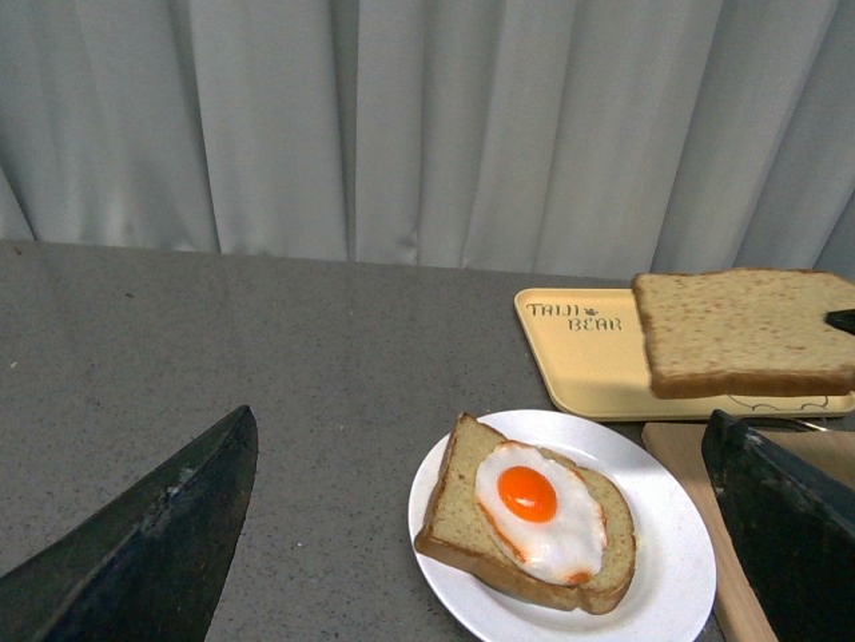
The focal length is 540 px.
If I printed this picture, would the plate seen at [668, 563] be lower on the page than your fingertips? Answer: Yes.
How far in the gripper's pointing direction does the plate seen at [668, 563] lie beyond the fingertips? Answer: Looks like 5.8 in.
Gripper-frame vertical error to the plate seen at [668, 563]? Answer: Move the gripper 9.6 in down.
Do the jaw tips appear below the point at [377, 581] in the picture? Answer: No.
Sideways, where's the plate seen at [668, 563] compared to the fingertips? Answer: Approximately 5.9 in right.
